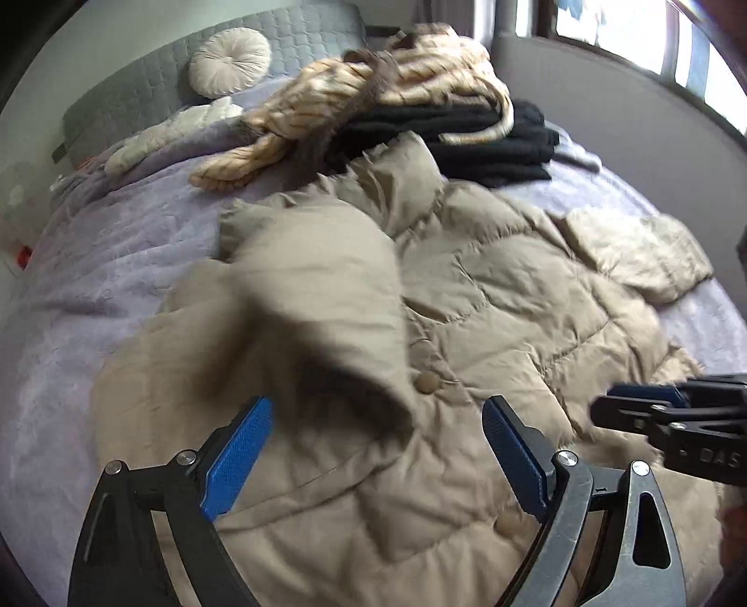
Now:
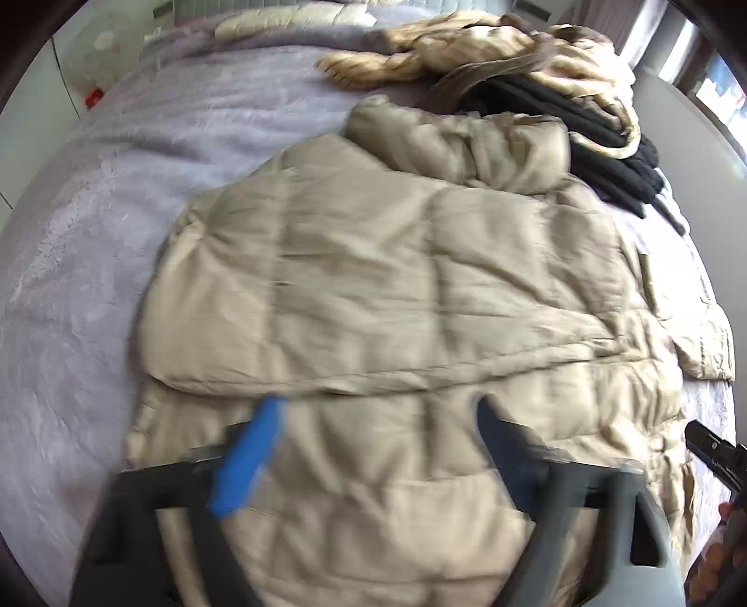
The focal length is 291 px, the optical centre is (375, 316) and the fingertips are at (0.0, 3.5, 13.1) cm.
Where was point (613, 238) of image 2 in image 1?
[516, 223]
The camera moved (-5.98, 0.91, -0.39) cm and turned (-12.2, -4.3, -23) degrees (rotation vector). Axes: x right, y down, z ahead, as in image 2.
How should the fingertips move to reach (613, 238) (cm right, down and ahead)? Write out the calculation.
In image 1: (516, 223)
Lens distortion: too large to triangulate
Depth ~ 20.2 cm
Right of the camera ~ 23.0 cm
Down from the camera ~ -7.6 cm
From the fingertips = (right, down, depth) - fingertips = (23.0, -7.6, 20.2) - (0.0, 3.5, 13.1) = (23.0, -11.1, 7.1) cm
Would closing now pinch that exact spot? no
